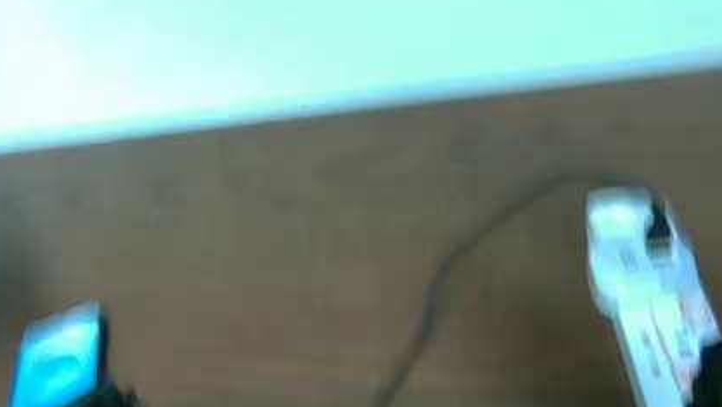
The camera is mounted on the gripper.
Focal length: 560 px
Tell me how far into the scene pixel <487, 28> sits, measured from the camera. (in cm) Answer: Somewhere near 58.0 cm.
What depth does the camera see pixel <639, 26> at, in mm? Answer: Around 566 mm.
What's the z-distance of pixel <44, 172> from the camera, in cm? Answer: 68.0 cm, roughly.
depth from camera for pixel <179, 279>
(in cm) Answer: Looks like 52.2 cm.
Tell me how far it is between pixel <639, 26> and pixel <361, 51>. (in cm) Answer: 29.2 cm or so.
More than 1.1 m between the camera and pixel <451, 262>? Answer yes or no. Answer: no
